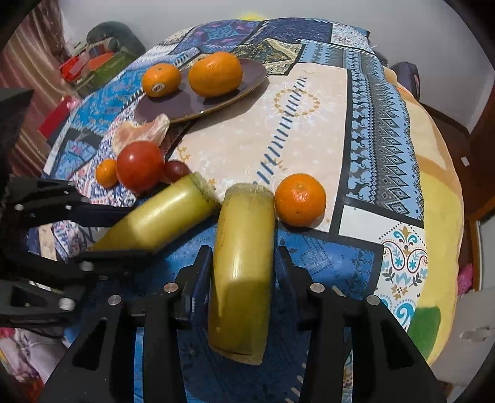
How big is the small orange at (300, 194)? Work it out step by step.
Physical size ≈ 3.6 cm
Endpoints: (298, 227), (302, 173)
Apparent size = √((302 - 298)² + (227 - 173)²) = 54 px
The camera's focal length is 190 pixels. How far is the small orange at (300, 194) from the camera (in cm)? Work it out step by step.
Depth = focal length · physical size / apparent size = 190 · 3.6 / 54 = 12.7 cm
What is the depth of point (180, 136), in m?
0.192
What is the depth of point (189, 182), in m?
0.129
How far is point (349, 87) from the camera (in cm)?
18.9
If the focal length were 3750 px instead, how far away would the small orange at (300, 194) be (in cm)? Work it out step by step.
Depth = focal length · physical size / apparent size = 3750 · 3.6 / 54 = 250.0 cm
